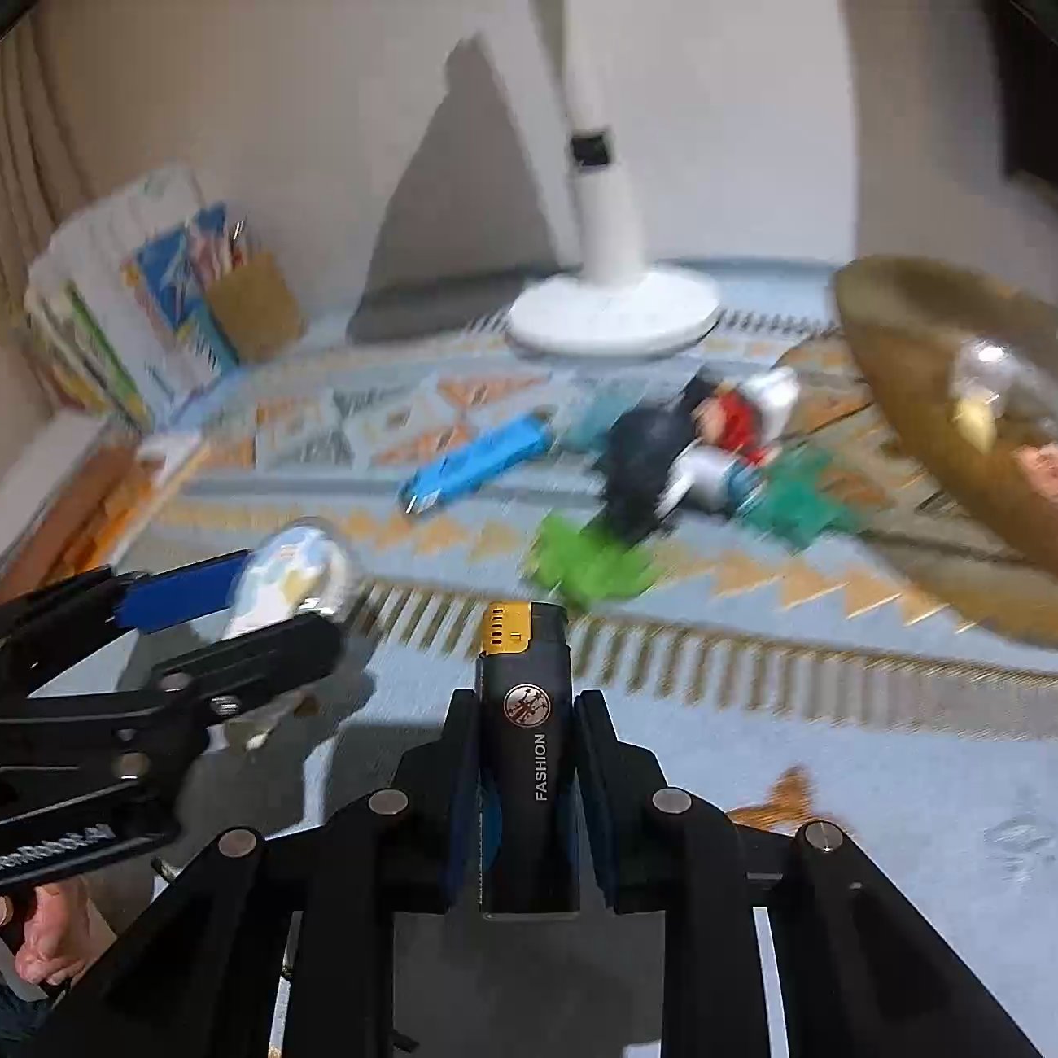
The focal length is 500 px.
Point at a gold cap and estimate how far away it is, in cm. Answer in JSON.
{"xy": [507, 630], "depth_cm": 12.5}
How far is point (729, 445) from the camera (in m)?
0.202
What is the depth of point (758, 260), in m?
0.335
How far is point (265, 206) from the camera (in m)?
0.411
